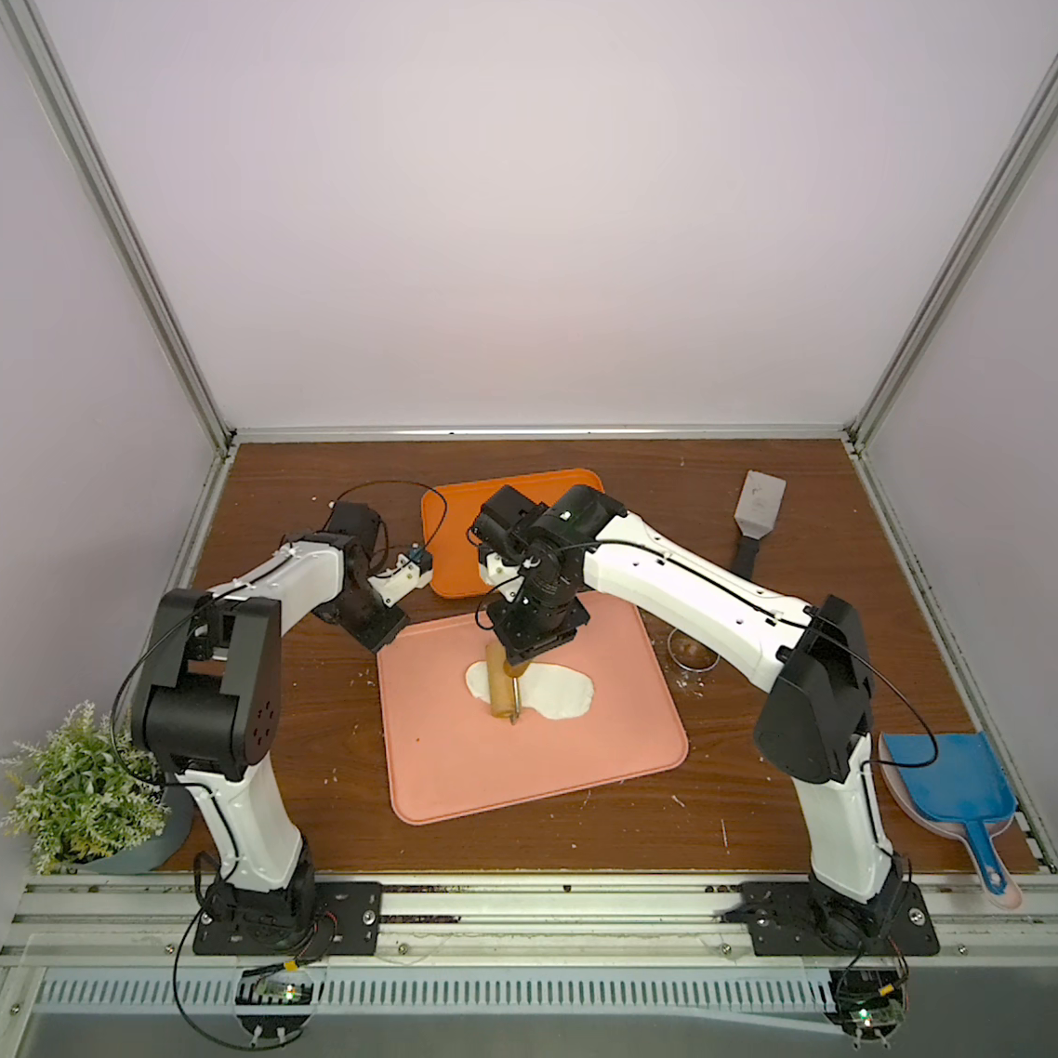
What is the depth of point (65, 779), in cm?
68.8
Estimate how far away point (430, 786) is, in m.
0.84
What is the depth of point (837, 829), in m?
0.58
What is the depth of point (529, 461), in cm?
120.9
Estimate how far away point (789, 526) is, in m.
1.11
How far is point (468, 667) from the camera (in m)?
0.93
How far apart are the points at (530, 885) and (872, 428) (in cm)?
97.1
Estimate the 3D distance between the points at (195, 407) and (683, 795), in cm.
99.3
